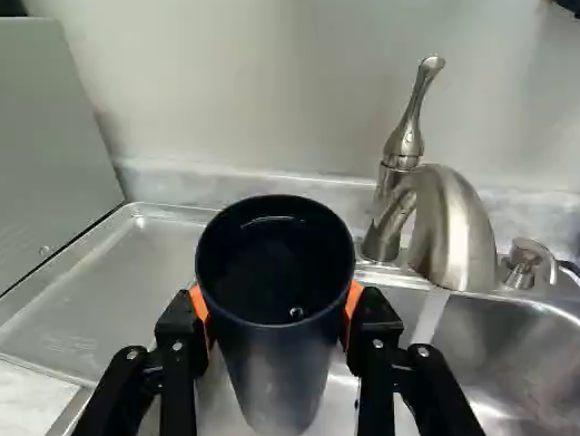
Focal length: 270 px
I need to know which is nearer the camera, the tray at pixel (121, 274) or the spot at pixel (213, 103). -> the tray at pixel (121, 274)
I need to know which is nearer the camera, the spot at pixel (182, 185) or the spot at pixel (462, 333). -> the spot at pixel (462, 333)
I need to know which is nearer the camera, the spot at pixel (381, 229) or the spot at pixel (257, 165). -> the spot at pixel (381, 229)
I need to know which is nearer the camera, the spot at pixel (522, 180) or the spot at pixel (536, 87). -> the spot at pixel (536, 87)
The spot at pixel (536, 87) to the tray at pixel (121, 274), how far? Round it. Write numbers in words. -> sixty-four centimetres
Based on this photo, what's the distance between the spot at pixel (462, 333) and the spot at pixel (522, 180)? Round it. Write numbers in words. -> twenty-six centimetres
